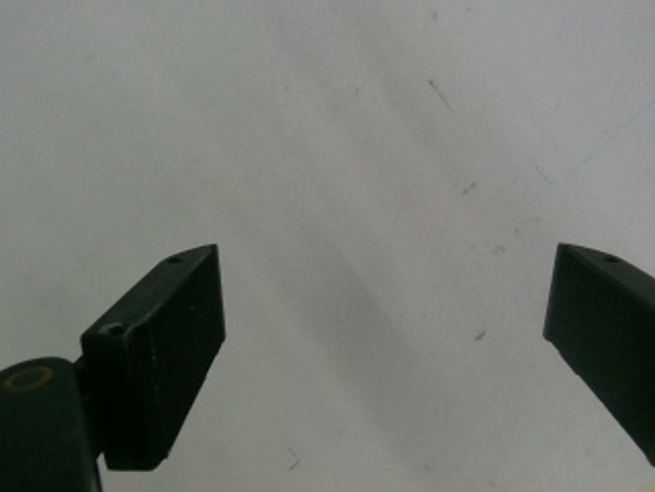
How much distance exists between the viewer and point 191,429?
0.172 metres

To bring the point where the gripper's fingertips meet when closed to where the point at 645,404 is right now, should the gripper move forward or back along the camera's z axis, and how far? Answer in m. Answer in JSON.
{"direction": "back", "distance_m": 0.039}

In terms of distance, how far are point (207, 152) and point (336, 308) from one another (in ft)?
0.258

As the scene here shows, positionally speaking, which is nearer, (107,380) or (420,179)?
(107,380)

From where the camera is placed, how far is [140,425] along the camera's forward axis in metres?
0.070

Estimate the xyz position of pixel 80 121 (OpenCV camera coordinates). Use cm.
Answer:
(-9.5, -4.8, 17.3)

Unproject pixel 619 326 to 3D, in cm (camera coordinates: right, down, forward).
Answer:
(5.3, 1.5, 7.9)

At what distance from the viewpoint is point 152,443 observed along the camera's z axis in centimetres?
7.1

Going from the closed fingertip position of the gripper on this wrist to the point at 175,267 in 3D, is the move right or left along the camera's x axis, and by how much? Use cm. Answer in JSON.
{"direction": "left", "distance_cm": 4.3}

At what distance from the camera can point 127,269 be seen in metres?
0.173

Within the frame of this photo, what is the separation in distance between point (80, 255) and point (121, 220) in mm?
20

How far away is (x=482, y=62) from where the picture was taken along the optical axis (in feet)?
0.581

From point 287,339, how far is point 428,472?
0.253ft

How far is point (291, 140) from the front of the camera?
0.175 meters

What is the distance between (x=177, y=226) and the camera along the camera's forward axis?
0.569 feet

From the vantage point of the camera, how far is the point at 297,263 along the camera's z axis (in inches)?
6.87

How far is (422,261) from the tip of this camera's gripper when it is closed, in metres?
0.069

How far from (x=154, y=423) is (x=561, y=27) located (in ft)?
0.659

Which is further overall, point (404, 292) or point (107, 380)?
point (404, 292)

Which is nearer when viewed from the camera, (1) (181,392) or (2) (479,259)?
(1) (181,392)

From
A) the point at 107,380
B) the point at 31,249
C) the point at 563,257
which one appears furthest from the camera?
the point at 31,249

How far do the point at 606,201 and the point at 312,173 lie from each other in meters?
0.122

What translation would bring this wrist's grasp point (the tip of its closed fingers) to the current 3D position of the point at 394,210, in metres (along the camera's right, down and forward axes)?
(0.014, -0.023, 0.064)

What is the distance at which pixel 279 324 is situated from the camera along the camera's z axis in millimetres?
174

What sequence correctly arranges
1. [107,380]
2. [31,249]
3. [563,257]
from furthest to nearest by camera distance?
[31,249], [563,257], [107,380]

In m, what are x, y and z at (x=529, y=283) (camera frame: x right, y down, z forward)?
(0.082, 0.015, 0.177)

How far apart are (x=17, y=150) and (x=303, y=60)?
0.378ft
